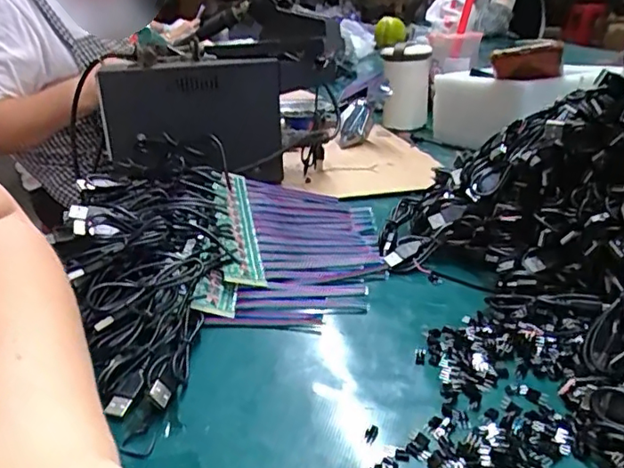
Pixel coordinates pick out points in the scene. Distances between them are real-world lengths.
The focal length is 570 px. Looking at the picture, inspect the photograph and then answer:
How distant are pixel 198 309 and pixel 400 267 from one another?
0.17 meters

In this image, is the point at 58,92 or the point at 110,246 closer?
the point at 110,246

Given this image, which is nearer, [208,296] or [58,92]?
[208,296]

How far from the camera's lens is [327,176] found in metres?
0.69

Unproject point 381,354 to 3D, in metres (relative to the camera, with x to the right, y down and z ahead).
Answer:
(0.044, 0.077, 0.368)

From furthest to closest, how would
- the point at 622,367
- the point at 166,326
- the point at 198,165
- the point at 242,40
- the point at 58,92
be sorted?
the point at 58,92 → the point at 242,40 → the point at 198,165 → the point at 166,326 → the point at 622,367

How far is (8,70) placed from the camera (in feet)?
2.98

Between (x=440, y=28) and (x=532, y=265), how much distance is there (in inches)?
63.04

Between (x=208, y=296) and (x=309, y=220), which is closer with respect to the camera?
(x=208, y=296)

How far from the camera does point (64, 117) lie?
1.01 m

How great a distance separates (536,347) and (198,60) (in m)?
0.42

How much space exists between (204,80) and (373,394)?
380 mm

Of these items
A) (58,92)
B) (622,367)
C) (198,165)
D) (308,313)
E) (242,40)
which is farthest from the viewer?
(58,92)

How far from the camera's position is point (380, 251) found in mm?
486

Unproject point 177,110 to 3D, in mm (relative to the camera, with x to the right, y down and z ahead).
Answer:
(-136, -125, 574)

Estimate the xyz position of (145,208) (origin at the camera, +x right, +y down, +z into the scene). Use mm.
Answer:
(-136, -21, 462)

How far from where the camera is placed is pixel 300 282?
447mm

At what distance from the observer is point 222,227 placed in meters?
0.47

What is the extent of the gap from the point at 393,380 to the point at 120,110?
387 millimetres

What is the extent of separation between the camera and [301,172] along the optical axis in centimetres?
71.1

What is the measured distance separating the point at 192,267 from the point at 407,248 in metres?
0.18

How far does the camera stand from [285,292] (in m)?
0.43

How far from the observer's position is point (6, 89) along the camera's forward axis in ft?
3.04
